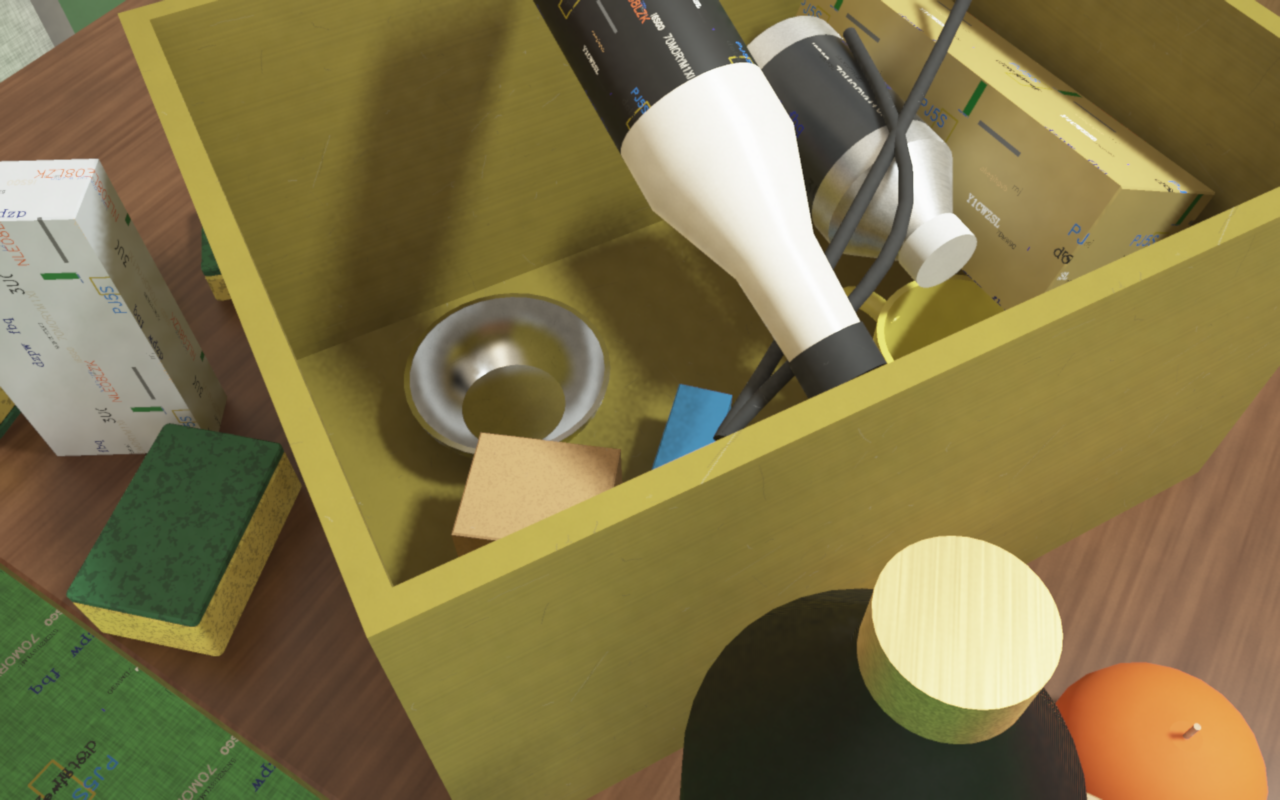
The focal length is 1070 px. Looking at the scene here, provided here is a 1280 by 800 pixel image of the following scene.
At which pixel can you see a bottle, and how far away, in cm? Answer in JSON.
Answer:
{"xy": [853, 145], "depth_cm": 44.9}

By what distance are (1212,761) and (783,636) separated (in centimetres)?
25.7

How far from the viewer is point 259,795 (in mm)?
1369

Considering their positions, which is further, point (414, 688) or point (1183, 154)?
point (1183, 154)

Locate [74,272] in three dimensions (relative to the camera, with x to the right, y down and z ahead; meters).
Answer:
(-0.240, -0.054, 0.454)

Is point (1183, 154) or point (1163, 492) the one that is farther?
point (1163, 492)

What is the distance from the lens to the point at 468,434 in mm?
561

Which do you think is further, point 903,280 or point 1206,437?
point 903,280

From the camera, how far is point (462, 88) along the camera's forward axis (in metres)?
0.519

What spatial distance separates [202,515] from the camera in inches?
19.63

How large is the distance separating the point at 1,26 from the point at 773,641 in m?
1.815

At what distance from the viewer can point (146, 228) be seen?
666mm

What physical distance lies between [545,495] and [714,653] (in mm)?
111

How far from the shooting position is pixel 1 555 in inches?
20.92

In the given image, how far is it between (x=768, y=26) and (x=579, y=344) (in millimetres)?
202

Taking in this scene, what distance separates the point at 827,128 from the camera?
457mm

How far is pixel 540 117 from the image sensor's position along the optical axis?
555 millimetres

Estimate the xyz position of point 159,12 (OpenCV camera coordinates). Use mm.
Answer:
(-191, -154, 426)
